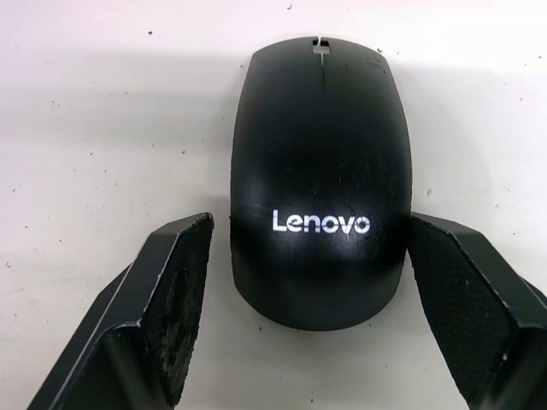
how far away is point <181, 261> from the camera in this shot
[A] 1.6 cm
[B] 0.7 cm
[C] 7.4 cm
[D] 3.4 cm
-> [C] 7.4 cm
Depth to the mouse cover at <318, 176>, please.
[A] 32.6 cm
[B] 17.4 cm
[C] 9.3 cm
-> [C] 9.3 cm
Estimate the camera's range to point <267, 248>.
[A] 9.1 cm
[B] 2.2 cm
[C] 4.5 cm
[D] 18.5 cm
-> [A] 9.1 cm
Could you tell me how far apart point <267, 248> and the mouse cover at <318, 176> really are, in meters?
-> 0.024 m
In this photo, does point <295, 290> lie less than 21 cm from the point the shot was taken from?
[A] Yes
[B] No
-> [A] Yes
